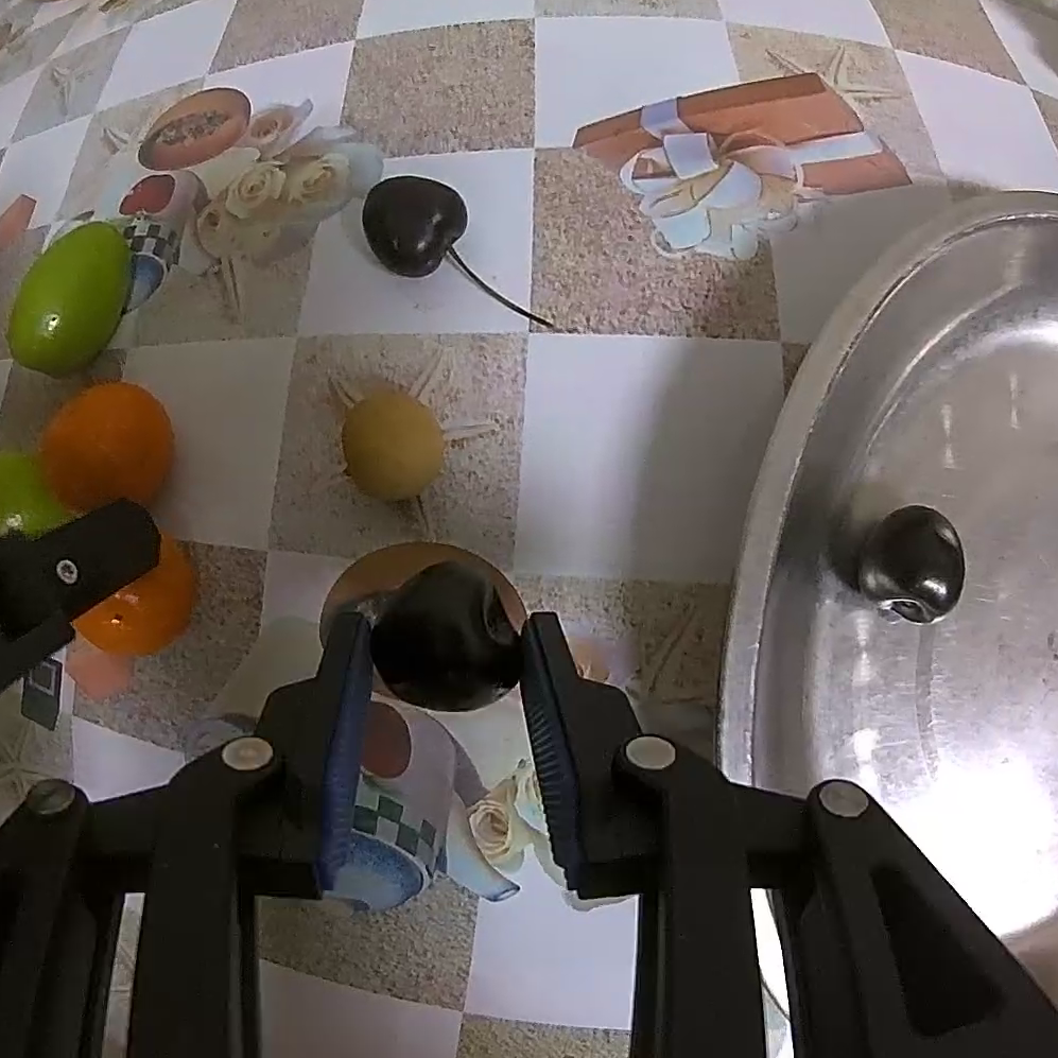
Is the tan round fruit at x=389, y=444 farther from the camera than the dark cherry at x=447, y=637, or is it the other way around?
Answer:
the tan round fruit
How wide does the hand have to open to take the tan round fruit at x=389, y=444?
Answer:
Close to 0.025 meters.
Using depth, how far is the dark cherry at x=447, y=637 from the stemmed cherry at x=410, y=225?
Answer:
Roughly 0.106 meters in a straight line.
